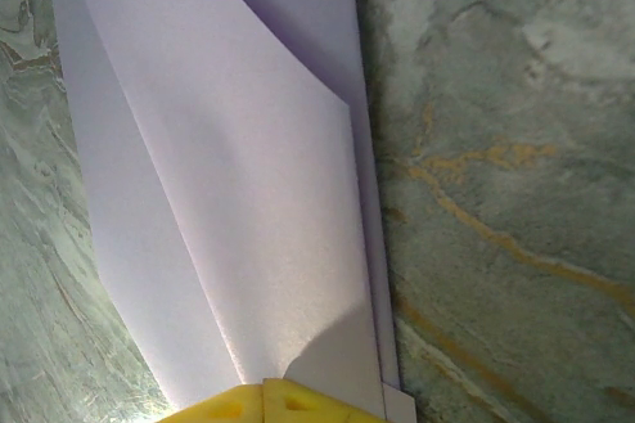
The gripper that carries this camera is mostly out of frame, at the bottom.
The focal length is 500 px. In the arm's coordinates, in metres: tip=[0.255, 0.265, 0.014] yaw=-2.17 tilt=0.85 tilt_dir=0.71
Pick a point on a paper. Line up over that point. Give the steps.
Paper: pixel (215, 147)
Spot straight below the gripper: (277, 400)
Offset right in the picture ≈ -0.011 m
Offset up in the picture ≈ 0.047 m
Picture right, in the arm's axes = (cos(yaw), sin(yaw)) = (cos(-2.17), sin(-2.17)) = (-0.564, -0.826)
Picture up, in the arm's axes = (-sin(yaw), cos(yaw)) = (0.826, -0.564)
Move = offset right × picture right + offset up × picture up = -0.011 × (-0.564, -0.826) + 0.047 × (0.826, -0.564) = (0.045, -0.017) m
Target = tip + move = (0.255, 0.265) + (0.045, -0.017) = (0.300, 0.248) m
Distance to move = √(0.045² + (-0.017)²) = 0.048 m
Lined up before moving (within 0.02 m)? 0.048 ≥ 0.02, so no
